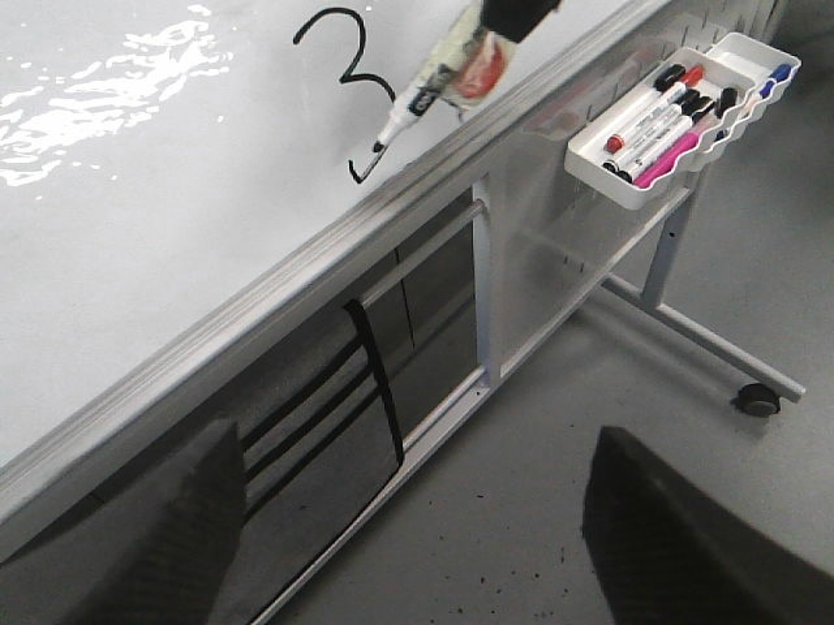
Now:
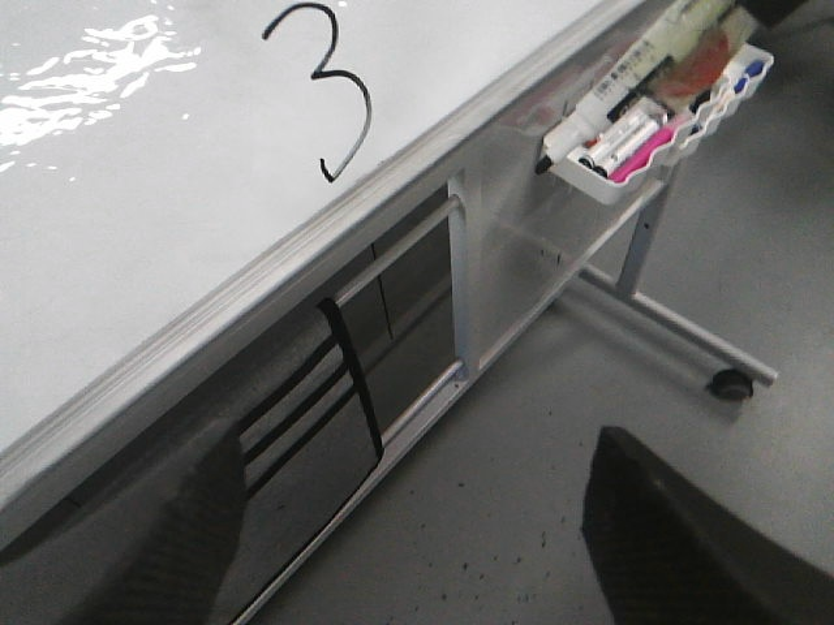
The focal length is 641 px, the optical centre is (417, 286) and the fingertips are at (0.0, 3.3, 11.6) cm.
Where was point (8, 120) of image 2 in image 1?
[54, 121]
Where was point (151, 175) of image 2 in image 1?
[187, 174]
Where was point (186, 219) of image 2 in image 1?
[220, 218]
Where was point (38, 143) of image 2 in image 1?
[82, 144]
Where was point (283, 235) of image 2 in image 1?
[313, 234]
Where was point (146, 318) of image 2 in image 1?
[179, 313]
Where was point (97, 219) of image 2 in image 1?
[136, 216]
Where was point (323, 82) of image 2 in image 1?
[351, 86]
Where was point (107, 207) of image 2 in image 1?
[146, 205]
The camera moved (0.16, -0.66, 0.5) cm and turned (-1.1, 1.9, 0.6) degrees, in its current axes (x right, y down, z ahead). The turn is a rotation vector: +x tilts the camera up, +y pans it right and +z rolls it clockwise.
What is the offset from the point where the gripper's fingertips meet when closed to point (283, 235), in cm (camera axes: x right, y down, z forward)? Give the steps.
Same point in image 1: (313, 234)
Lens distortion: small, but the shift is too small to rely on once the turn is undone
Estimated depth: about 33.2 cm
Right of the camera = (x - centre x) * depth / focal length = (283 - 417) * 33.2 / 641 = -6.9 cm
Down from the camera = (y - centre y) * depth / focal length = (235 - 286) * 33.2 / 641 = -2.6 cm
From the fingertips = (right, down, depth) - fingertips = (-6.9, -2.6, 33.2) - (0.0, 3.3, 11.6) = (-6.9, -5.9, 21.6) cm
Would closing now pinch that exact spot? no
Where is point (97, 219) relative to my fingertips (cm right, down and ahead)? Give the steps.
Same point in image 1: (136, 216)
Lens distortion: small
Corrected for the turn = (136, 216) rotated by (1.1, -1.9, -0.6) degrees = (109, 205)
Shift in y = 205 - 219 = -14 px
Pixels from centre = 205 - 286 = -81 px
Depth = (focal length * move down - pixels from centre * move ahead) / shift = (641 * (-0.66) - (-81) * 0.5) / (-14) = (-423.06 - (-40.5)) / (-14) = -382.56 / (-14) = 27.3 cm
Right of the camera = (x - centre x) * depth / focal length = (97 - 417) * 27.3 / 641 = -13.6 cm
Down from the camera = (y - centre y) * depth / focal length = (219 - 286) * 27.3 / 641 = -2.9 cm
From the fingertips = (right, down, depth) - fingertips = (-13.6, -2.9, 27.3) - (0.0, 3.3, 11.6) = (-13.6, -6.2, 15.7) cm
Would closing now pinch that exact spot? no
